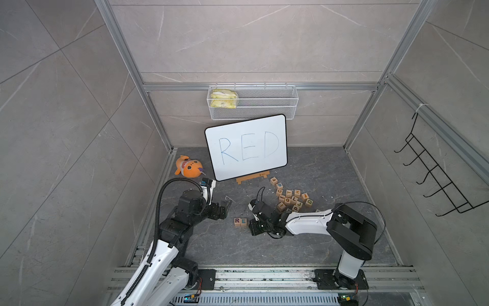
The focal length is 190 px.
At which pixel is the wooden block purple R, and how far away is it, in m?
(238, 221), 0.884 m
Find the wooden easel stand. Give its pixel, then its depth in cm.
(265, 174), 104.0 cm
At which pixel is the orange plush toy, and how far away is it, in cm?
(190, 168), 101.3 cm
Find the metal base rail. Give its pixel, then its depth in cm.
(212, 282), 74.5 cm
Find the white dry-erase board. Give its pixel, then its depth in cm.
(240, 149), 95.3 cm
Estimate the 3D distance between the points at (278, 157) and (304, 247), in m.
0.456
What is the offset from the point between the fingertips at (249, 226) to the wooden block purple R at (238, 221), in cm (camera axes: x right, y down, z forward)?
-5.1, -2.7, -0.3
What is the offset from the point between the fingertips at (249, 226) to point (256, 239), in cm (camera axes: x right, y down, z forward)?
3.3, 4.7, -3.0
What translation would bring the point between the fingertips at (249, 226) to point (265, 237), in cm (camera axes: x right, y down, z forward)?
7.6, 4.2, -2.5
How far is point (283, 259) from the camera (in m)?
0.802
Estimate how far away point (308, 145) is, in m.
1.270
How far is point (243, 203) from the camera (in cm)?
97.3
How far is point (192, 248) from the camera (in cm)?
83.5
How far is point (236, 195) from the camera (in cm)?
100.7
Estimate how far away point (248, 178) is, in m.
1.022
